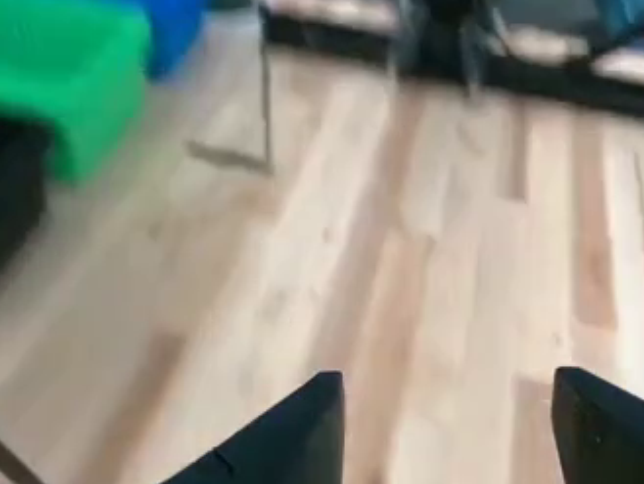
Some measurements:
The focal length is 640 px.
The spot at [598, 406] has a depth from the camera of 8 cm.
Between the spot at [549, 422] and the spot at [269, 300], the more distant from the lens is the spot at [269, 300].
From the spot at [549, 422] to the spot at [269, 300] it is 25 cm.
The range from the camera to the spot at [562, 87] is 79 cm.
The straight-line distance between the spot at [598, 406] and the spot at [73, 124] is 36 cm.
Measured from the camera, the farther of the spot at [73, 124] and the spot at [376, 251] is the spot at [376, 251].
